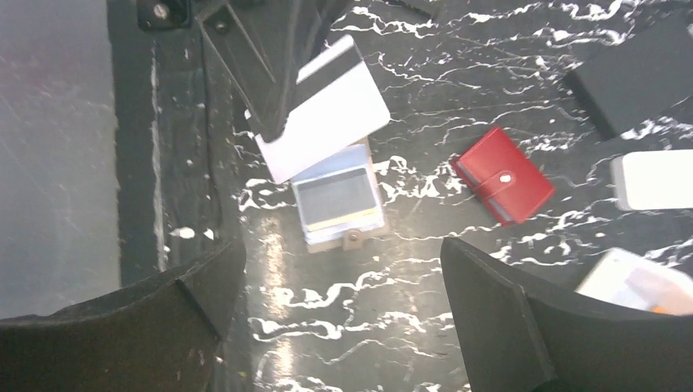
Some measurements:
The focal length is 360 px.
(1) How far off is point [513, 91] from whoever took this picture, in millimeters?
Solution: The camera is 462 millimeters from point [513, 91].
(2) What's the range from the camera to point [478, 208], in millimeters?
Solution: Close to 443 millimeters.
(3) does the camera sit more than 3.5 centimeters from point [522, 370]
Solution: yes
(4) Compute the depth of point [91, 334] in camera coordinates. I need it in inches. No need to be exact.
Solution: Depth: 2 inches.
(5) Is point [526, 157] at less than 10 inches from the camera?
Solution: no
